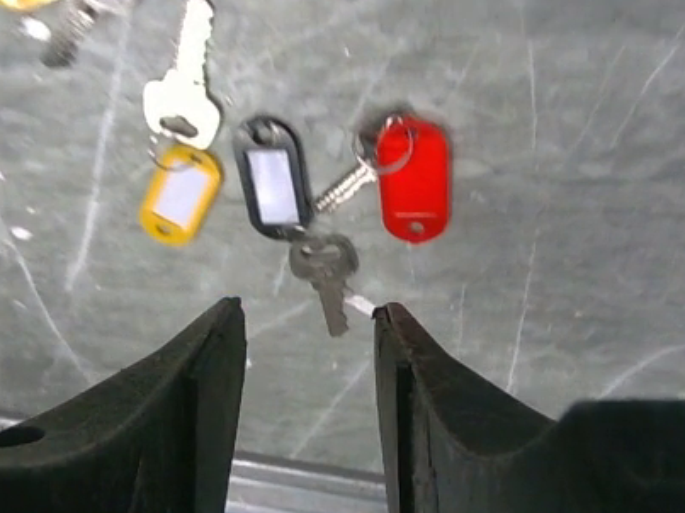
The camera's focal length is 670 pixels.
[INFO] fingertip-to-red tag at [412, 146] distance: 78 mm
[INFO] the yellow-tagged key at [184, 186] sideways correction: Left: 51 mm
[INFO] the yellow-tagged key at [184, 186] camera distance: 236 mm
